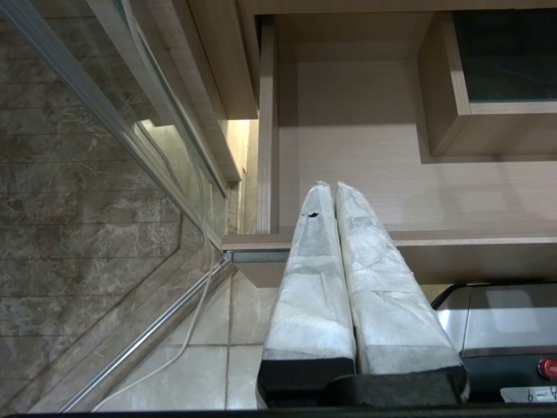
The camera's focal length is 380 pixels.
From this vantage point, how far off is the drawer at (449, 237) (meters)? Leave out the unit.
0.312

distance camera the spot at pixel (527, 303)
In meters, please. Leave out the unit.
0.453

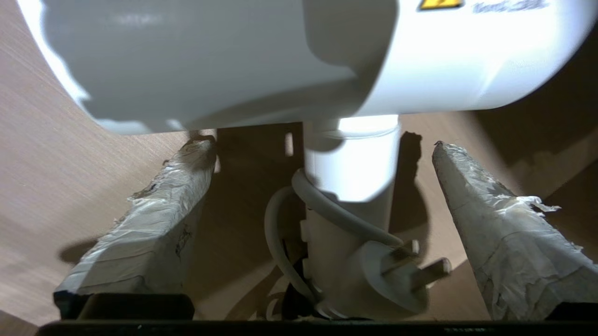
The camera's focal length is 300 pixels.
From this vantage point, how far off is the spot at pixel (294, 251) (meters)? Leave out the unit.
0.154

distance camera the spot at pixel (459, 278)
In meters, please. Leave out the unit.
0.188

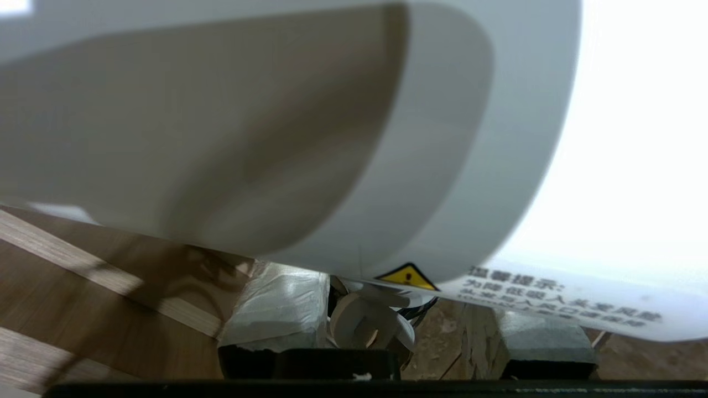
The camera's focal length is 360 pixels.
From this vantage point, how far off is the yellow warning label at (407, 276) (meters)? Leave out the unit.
0.068

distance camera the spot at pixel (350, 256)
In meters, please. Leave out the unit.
0.068

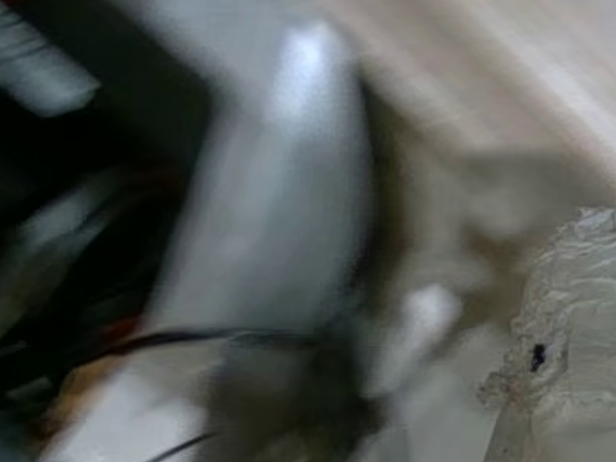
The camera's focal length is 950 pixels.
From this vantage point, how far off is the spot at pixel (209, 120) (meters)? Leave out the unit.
0.504

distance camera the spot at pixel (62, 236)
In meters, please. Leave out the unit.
0.573

